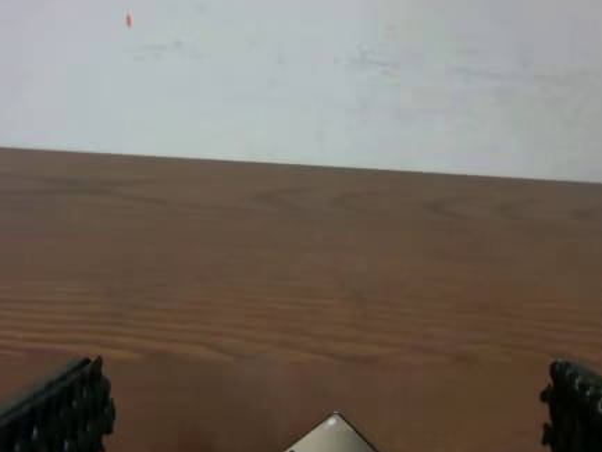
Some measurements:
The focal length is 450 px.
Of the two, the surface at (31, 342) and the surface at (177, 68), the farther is the surface at (177, 68).
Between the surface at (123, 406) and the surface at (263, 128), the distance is 40.8 cm.
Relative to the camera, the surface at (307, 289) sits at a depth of 39.3 cm.
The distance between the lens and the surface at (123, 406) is 28.7 cm.
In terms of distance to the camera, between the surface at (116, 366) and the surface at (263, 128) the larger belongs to the surface at (263, 128).
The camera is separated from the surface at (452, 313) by 37.3 cm.
